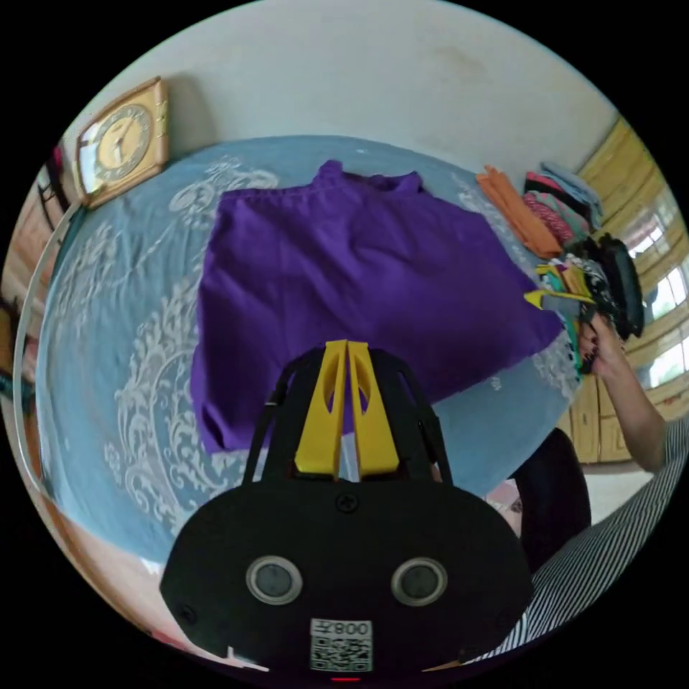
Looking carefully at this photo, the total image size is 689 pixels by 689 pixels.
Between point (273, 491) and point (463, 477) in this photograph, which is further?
point (463, 477)

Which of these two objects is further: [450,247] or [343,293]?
[450,247]

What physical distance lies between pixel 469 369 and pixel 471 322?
0.096 metres

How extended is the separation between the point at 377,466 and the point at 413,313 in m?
0.320

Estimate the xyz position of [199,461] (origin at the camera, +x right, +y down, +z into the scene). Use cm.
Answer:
(-22.2, 16.6, 22.7)

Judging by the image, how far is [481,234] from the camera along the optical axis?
0.496m

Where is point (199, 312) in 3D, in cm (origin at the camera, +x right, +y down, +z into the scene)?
(-23.8, -6.2, 26.9)

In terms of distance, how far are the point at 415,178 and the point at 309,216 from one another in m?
0.353

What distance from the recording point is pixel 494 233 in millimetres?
521

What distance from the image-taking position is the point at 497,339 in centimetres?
35.8

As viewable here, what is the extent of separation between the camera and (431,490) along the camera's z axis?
0.159 ft

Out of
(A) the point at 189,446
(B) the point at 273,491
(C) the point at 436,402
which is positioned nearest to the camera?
(B) the point at 273,491

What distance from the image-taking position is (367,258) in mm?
359

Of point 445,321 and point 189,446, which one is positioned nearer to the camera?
point 189,446

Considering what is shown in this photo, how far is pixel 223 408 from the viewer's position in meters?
0.238

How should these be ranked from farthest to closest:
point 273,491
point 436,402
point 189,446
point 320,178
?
point 320,178, point 436,402, point 189,446, point 273,491

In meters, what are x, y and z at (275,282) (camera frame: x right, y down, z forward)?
(-0.121, -0.115, 0.315)

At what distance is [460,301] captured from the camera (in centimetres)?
36.5

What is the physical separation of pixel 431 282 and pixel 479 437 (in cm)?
31.8

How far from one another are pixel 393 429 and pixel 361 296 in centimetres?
28.7

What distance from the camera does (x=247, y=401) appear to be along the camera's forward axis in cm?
25.6

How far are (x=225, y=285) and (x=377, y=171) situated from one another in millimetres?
608

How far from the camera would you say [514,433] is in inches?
13.17
